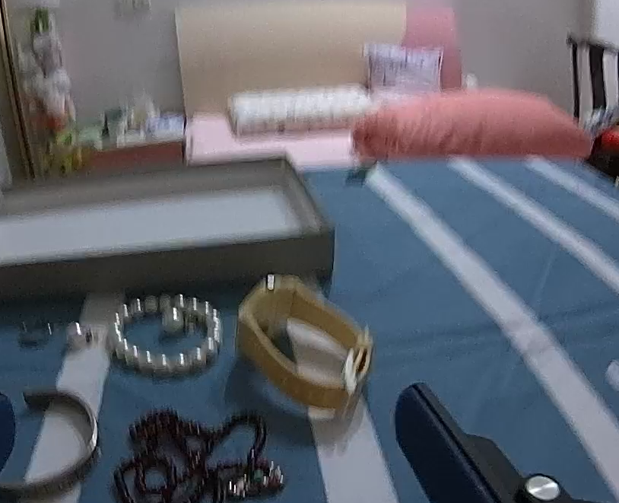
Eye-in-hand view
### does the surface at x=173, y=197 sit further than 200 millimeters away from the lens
Yes.

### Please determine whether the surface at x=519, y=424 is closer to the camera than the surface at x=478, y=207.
Yes.

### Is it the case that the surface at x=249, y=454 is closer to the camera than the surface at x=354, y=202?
Yes.

